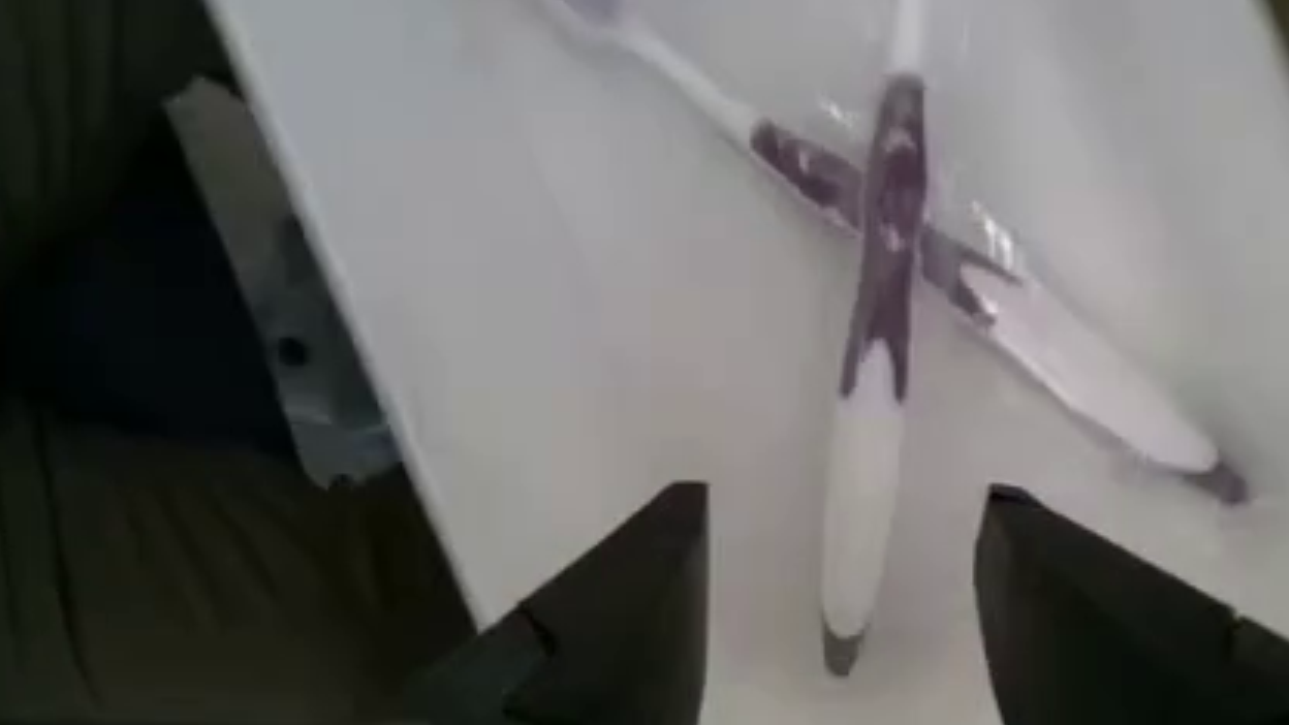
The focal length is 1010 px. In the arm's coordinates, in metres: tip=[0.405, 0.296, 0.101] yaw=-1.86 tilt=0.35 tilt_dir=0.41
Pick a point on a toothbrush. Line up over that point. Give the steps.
Toothbrush: at (1002, 302)
Going straight down, the gripper lands at: (912, 402)
Error right in the image ≈ 0.017 m
Error up in the image ≈ 0.020 m
Image right, in the arm's axes = (cos(yaw), sin(yaw)) = (cos(-1.86), sin(-1.86)) = (-0.285, -0.958)
Image up, in the arm's axes = (-sin(yaw), cos(yaw)) = (0.958, -0.285)
Move = error right · image right + error up · image up = 0.017 · (-0.285, -0.958) + 0.020 · (0.958, -0.285) = (0.014, -0.022) m
New position = tip + move = (0.405, 0.296) + (0.014, -0.022) = (0.419, 0.274) m
Distance to move = √(0.014² + (-0.022)²) = 0.026 m
Already lined up (within 0.02 m)? 0.026 ≥ 0.02, so no
